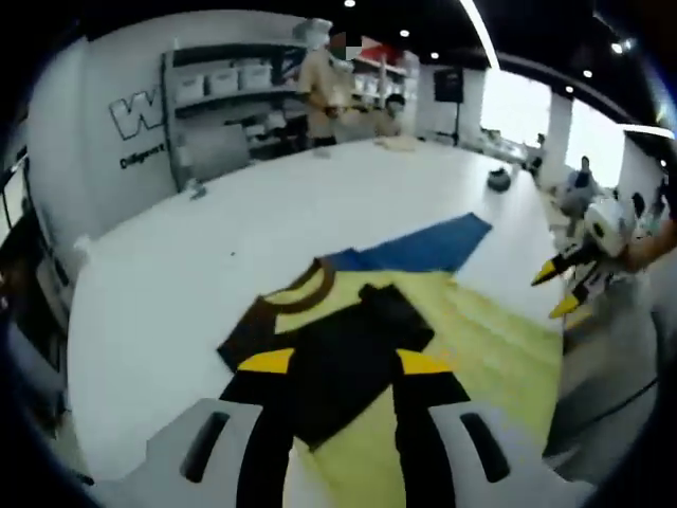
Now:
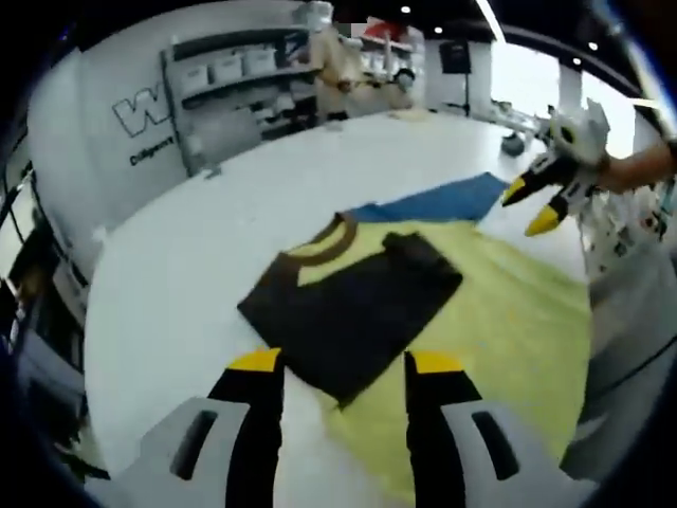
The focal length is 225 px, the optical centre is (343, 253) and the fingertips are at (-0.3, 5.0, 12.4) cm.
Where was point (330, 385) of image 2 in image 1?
[303, 431]
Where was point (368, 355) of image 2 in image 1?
[339, 405]
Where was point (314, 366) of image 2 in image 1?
[289, 413]
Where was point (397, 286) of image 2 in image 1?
[370, 340]
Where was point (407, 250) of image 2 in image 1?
[382, 304]
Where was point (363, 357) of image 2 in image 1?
[334, 407]
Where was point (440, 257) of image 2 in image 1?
[414, 311]
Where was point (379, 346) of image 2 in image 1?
[350, 396]
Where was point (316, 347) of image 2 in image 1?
[291, 395]
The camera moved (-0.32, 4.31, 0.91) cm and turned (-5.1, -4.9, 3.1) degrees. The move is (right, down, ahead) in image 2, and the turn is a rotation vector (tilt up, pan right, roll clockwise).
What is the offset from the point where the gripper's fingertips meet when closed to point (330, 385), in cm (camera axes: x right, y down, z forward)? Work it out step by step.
In image 1: (303, 431)
Lens distortion: too large to triangulate
Depth by eye ≈ 17.8 cm
Right of the camera ≈ -1.2 cm
Down from the camera ≈ 11.9 cm
Offset = (right, down, depth) − fingertips = (-1.2, 11.9, 17.8) − (-0.3, 5.0, 12.4) = (-0.9, 6.9, 5.4) cm
Is that point where the fingertips would close? no
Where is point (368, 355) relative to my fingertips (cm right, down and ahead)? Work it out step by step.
In image 1: (339, 405)
Lens distortion: too large to triangulate
Depth by eye ≈ 19.8 cm
Right of the camera ≈ 2.4 cm
Down from the camera ≈ 9.6 cm
Offset = (right, down, depth) − fingertips = (2.4, 9.6, 19.8) − (-0.3, 5.0, 12.4) = (2.7, 4.6, 7.4) cm
Is that point where the fingertips would close? no
